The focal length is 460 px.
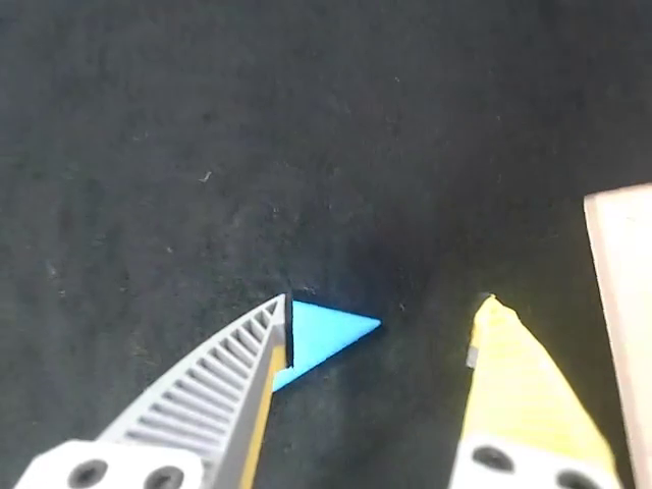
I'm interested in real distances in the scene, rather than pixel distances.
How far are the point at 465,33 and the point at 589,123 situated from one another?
0.054 metres

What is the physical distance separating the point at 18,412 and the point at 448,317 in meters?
0.154

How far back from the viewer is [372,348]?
161mm

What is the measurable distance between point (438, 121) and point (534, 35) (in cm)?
4.6

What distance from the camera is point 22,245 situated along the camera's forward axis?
16.5cm

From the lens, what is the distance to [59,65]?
0.168m

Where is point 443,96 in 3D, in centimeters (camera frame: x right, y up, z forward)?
(4.6, 5.1, 16.5)

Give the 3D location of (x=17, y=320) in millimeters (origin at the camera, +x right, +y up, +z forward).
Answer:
(-104, -29, 163)

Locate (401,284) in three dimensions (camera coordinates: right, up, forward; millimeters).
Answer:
(30, -16, 162)

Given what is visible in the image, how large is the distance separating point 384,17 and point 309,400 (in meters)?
0.138

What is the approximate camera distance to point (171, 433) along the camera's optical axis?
0.082 m

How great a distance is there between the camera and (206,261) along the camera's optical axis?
163 millimetres

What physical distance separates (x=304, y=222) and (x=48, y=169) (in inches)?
3.67

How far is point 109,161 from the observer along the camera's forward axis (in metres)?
0.166

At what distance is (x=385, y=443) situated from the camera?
0.525ft

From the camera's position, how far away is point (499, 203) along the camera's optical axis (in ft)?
0.535

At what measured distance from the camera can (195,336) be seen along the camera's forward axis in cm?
16.2

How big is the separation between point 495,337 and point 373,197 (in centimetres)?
6.8
